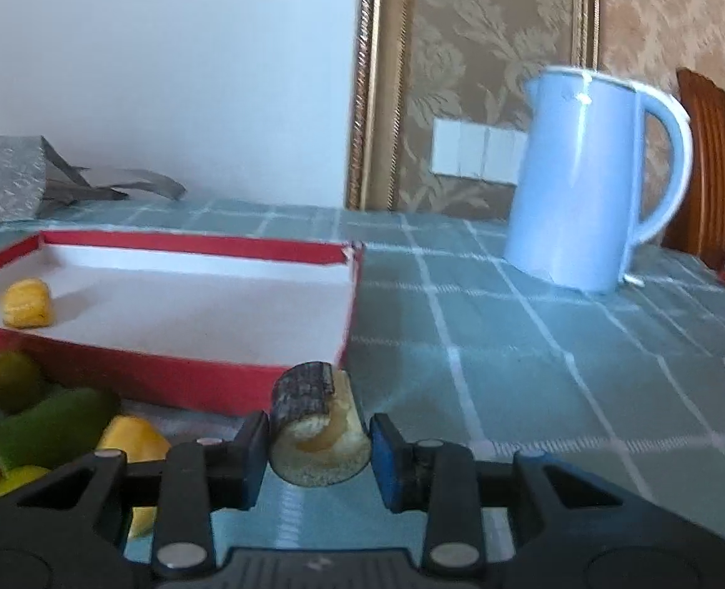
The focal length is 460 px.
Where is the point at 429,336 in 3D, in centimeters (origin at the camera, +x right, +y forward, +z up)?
(4.9, 33.4, -3.0)

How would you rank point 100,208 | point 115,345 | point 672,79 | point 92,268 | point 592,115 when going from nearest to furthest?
point 115,345 < point 92,268 < point 592,115 < point 100,208 < point 672,79

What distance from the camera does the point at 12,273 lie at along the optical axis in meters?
0.34

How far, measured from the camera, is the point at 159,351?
27.0 cm

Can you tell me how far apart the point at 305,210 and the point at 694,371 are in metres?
0.52

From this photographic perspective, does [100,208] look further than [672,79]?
No

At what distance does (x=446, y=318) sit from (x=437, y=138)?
438 mm

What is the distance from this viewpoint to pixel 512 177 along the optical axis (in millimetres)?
732

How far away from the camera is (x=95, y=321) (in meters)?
0.29

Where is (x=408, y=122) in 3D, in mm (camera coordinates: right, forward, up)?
(76, 695, 268)

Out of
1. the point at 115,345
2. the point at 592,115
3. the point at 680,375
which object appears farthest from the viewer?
the point at 592,115

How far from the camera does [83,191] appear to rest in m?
0.62

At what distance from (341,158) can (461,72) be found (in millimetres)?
261

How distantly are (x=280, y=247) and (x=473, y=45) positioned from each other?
510mm

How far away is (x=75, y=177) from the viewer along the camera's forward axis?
0.59 meters

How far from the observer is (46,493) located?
0.06m

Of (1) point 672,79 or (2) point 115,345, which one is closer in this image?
(2) point 115,345

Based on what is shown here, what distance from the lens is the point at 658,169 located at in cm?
76.7

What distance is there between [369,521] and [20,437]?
5.93 inches

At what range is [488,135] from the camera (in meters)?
0.71

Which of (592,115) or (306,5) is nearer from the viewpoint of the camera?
(592,115)

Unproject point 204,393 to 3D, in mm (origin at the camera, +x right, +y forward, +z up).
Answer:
(-77, 214, -48)

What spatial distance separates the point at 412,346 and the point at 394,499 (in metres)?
0.22
